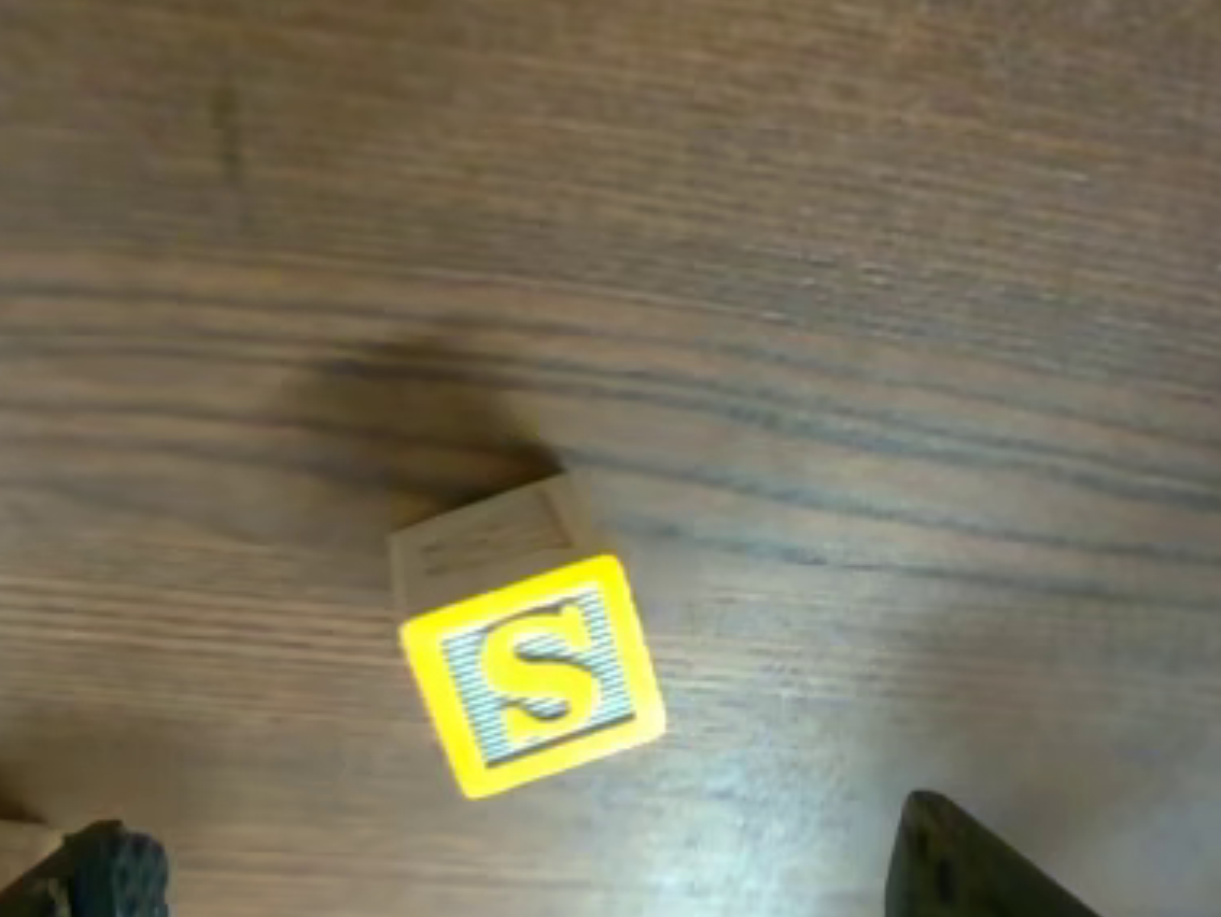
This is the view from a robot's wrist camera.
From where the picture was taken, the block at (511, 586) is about 13.7 cm away.
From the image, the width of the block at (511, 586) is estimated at 3.0 cm.
